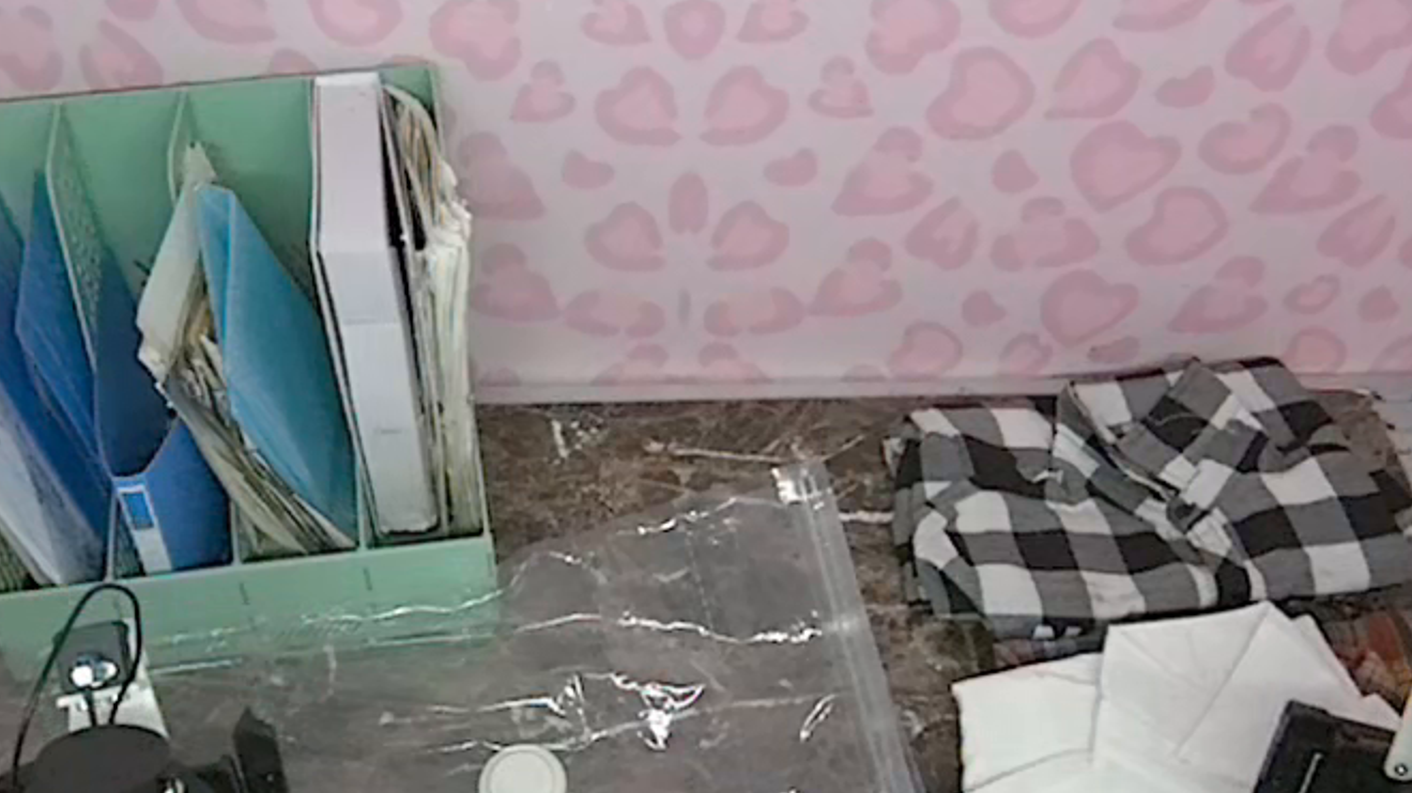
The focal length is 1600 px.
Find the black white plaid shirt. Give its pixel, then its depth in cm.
(1269, 469), 114.8 cm
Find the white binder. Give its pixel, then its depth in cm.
(358, 216), 96.5 cm
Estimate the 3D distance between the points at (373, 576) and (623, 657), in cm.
17.7
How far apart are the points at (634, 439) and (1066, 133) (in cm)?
37.6
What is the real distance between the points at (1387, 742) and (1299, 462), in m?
0.388
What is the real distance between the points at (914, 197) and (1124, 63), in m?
0.164
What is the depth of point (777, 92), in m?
1.082
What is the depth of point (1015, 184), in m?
1.140
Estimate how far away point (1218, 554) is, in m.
1.094
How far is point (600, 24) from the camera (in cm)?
104.3
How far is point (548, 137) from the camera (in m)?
1.106
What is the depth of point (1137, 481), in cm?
112.5
